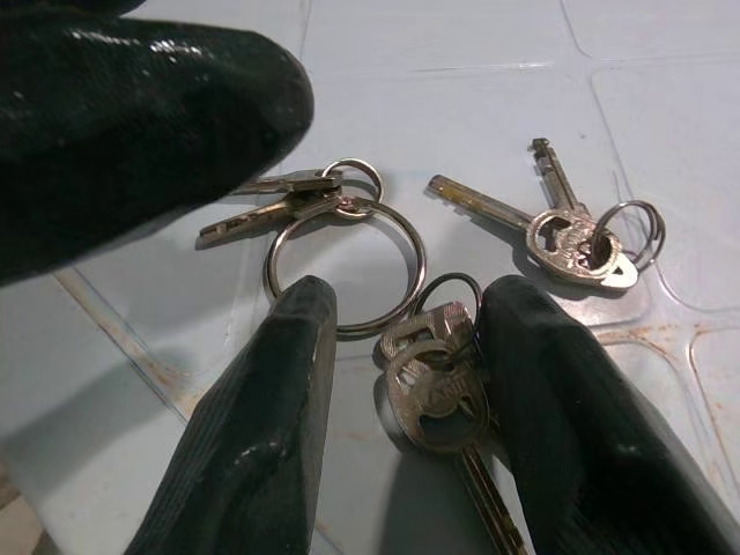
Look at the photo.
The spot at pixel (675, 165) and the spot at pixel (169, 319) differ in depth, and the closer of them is the spot at pixel (169, 319).
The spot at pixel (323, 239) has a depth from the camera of 134 mm.
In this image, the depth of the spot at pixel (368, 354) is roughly 116 mm.
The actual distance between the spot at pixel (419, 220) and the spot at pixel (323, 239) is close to 28 mm.
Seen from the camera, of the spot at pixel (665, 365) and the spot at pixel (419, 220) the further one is the spot at pixel (419, 220).
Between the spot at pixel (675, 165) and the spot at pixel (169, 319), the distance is 156 mm.
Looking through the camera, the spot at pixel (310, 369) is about 70 mm away.
